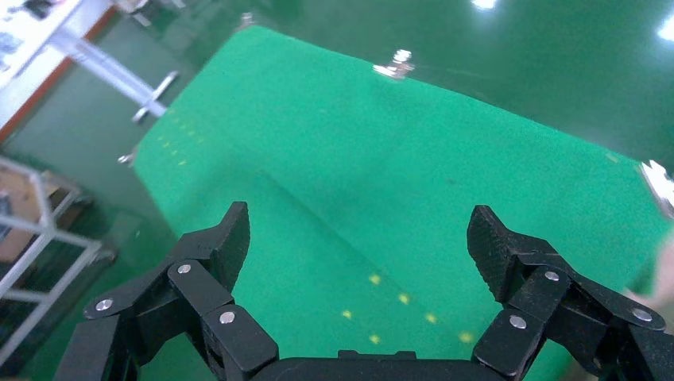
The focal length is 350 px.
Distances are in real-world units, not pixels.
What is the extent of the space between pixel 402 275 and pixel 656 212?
1.208 ft

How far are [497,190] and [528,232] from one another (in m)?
0.09

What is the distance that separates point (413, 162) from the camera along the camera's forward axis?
0.68 meters

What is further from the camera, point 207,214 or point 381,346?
point 207,214

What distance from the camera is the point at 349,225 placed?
2.288 ft

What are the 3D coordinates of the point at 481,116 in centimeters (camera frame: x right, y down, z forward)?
(26.4, -14.6, 64.3)

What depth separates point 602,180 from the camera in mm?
511

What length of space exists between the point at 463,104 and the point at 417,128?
0.10m

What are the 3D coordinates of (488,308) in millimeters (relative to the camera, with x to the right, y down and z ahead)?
(224, 171, 518)

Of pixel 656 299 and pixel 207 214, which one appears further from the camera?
pixel 207 214

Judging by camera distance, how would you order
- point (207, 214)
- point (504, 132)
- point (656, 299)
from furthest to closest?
1. point (207, 214)
2. point (504, 132)
3. point (656, 299)

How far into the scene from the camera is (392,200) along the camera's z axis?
670 mm

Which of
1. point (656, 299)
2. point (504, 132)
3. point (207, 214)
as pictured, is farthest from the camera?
point (207, 214)

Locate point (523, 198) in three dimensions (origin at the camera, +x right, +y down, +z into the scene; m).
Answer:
(0.295, 0.007, 0.552)

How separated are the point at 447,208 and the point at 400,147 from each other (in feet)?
0.55

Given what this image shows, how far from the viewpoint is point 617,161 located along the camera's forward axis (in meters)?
0.51

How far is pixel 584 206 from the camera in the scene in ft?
1.67

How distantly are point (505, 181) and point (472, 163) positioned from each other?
6.6 centimetres

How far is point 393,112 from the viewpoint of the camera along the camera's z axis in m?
0.75

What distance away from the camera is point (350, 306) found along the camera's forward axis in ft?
2.04

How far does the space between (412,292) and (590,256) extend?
0.856ft

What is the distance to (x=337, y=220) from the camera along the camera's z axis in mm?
717

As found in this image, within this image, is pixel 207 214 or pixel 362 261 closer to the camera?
pixel 362 261
